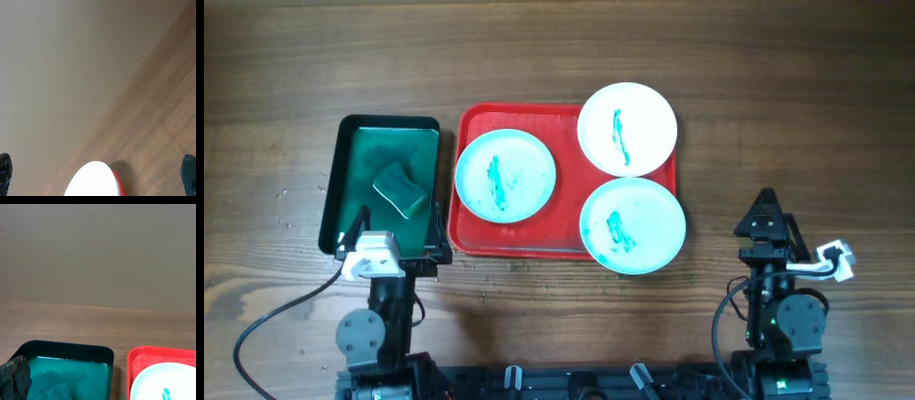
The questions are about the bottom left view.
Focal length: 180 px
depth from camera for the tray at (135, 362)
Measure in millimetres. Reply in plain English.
The tray at (135, 362) is at a depth of 386 millimeters.
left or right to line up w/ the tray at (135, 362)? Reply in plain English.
To grasp the tray at (135, 362), the jaws have to slide right.
